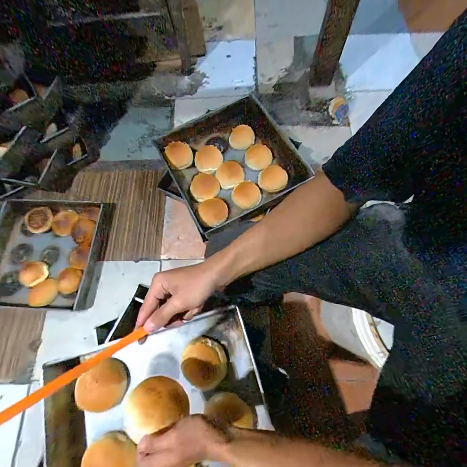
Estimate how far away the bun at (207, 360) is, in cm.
52.4
